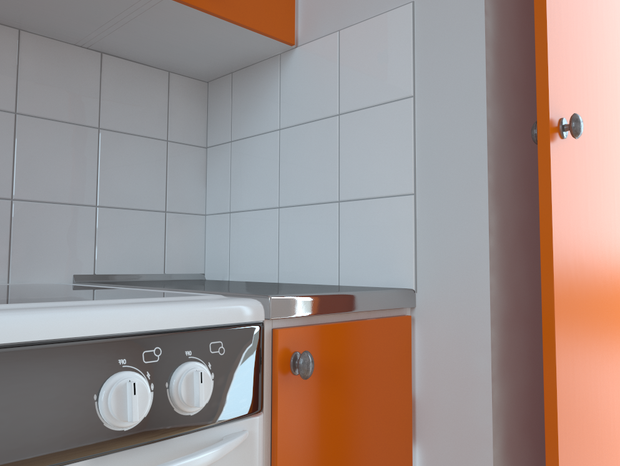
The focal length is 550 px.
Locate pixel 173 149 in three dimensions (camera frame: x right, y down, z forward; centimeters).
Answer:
(-36, -22, 144)

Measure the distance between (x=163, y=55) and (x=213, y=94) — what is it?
0.67ft

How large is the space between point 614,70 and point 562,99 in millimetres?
232

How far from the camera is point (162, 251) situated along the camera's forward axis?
1.41 metres

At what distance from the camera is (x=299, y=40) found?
1.28 m

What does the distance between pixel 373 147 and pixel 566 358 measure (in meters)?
0.51

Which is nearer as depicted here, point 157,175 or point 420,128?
point 420,128

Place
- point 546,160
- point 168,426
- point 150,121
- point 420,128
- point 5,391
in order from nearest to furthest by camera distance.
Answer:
point 5,391, point 168,426, point 546,160, point 420,128, point 150,121

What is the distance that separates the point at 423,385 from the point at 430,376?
24 millimetres

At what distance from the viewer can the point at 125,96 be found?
135 cm

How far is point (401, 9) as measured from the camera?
1.08 meters

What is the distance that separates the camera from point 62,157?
4.04ft

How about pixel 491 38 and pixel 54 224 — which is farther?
pixel 54 224

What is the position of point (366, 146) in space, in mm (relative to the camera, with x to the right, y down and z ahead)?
(115, -176, 1126)

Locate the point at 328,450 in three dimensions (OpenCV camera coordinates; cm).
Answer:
(3, 33, 85)

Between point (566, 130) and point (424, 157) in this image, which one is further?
point (424, 157)

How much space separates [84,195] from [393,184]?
71 cm

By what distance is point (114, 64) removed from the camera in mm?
1331

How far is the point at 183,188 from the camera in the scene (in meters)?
1.46

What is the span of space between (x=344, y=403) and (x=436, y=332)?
23 cm

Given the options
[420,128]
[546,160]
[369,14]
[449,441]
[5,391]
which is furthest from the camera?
[369,14]

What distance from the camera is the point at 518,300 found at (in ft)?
3.33

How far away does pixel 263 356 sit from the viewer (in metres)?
0.77
